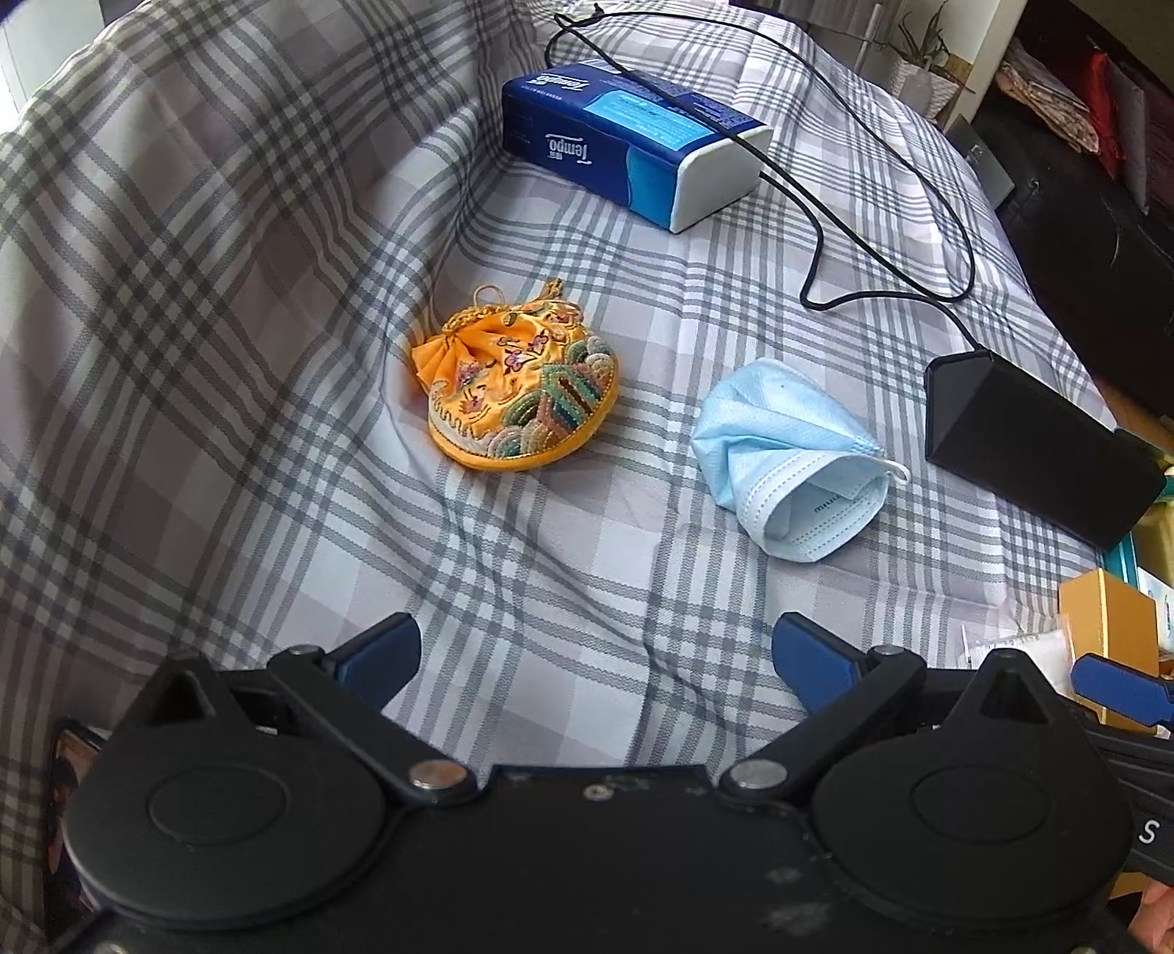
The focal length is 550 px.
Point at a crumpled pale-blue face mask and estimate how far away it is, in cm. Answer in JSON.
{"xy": [789, 459], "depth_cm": 20.3}
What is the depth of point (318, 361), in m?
0.219
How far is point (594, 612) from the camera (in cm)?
20.1
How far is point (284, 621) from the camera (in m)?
0.193
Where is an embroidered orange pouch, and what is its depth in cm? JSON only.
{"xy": [518, 386], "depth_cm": 19.6}
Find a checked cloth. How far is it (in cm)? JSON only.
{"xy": [221, 309], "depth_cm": 16.5}
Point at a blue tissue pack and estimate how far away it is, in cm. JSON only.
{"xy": [632, 144], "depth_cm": 27.3}
